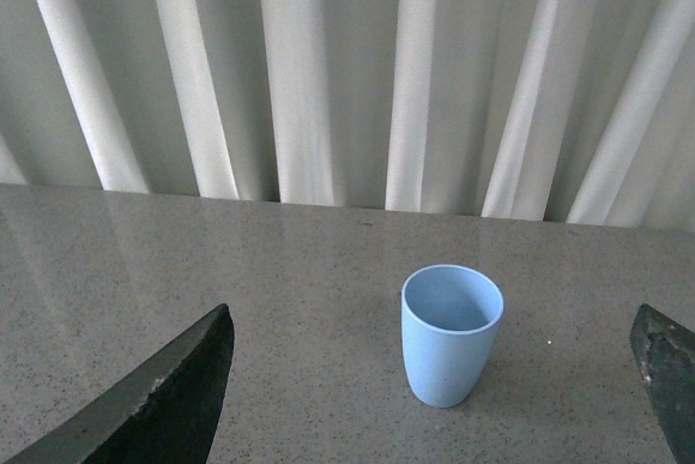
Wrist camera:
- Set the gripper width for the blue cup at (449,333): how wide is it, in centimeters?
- It's about 7.1 cm across.
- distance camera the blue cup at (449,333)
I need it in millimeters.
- The camera is 335 mm from the blue cup at (449,333).
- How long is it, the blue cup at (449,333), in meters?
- 0.117 m, roughly.
